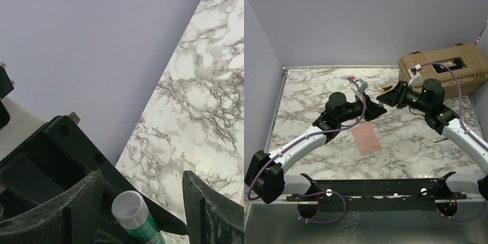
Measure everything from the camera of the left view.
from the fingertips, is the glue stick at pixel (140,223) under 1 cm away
No.
